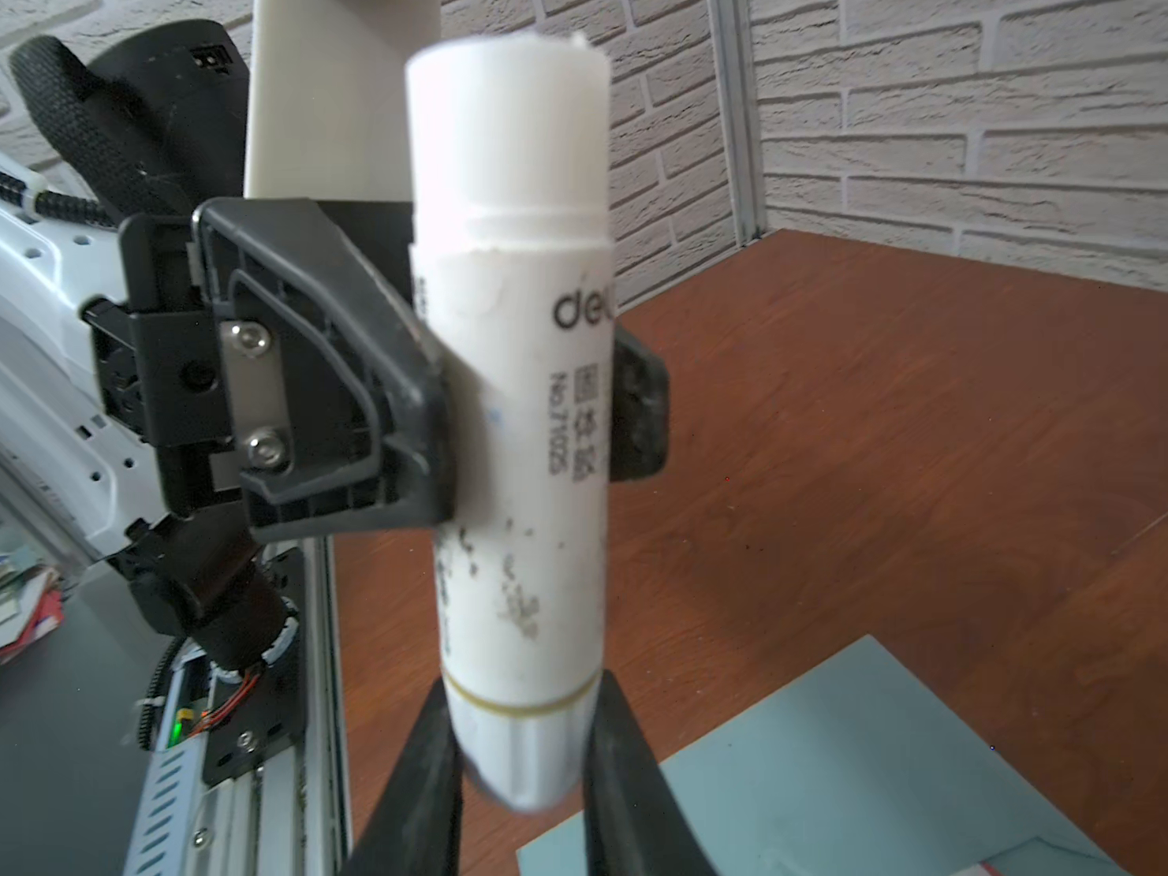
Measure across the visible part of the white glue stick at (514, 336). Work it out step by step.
Physical span ≈ 8.8 cm
Endpoints: (507, 36), (527, 811)
Span in pixels = √((527 - 507)² + (811 - 36)²) = 775 px
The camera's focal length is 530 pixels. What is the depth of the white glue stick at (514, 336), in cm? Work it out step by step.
Distance from the camera = focal length × physical span / span in pixels = 530 × 8.8 / 775 = 6.0 cm
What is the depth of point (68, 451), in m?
0.326
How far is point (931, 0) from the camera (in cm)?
51.4
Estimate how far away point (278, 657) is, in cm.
42.1
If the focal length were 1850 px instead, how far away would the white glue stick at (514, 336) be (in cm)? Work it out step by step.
Distance from the camera = focal length × physical span / span in pixels = 1850 × 8.8 / 775 = 21.0 cm
